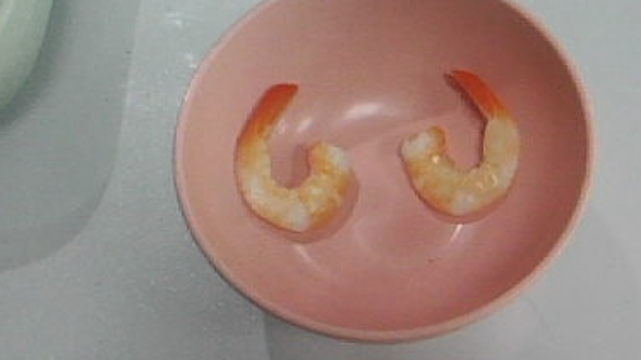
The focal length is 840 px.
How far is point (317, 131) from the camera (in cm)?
32.5
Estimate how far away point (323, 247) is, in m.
0.313
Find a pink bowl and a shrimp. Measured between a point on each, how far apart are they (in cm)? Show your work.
Pink bowl: pixel (371, 38), depth ≈ 31.5 cm
Shrimp: pixel (302, 208), depth ≈ 31.0 cm
Gap across the image ≈ 6.8 cm
Depth gap = 31.5 - 31.0 = 0.5 cm
Total distance = sqrt(gap across the image^2 + depth gap^2) = sqrt(6.8^2 + 0.5^2) = 6.8 cm
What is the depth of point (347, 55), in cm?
31.7
